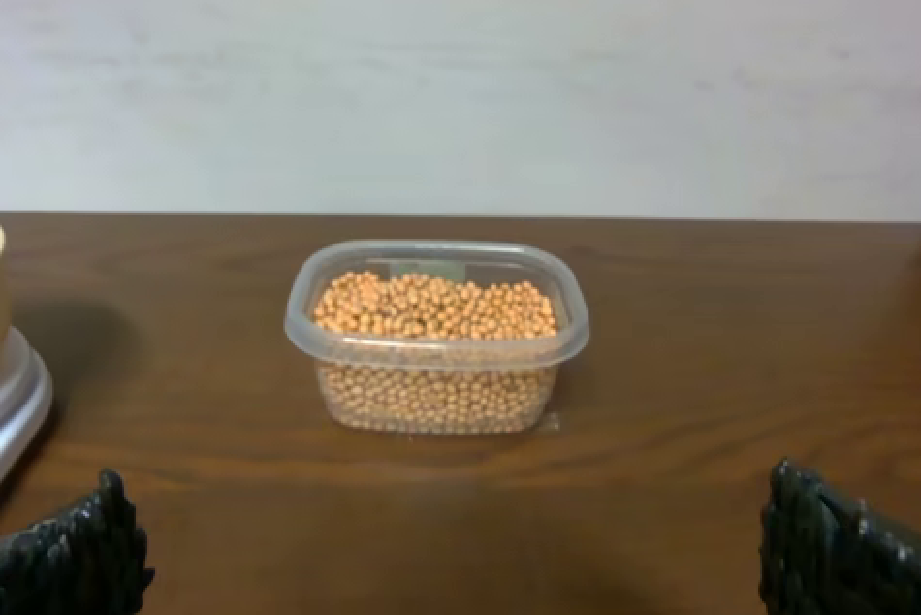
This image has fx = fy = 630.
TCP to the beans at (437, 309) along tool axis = 25.9 centimeters
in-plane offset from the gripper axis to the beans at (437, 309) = left 0.3 centimeters, down 7.6 centimeters
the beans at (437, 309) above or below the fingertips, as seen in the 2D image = above
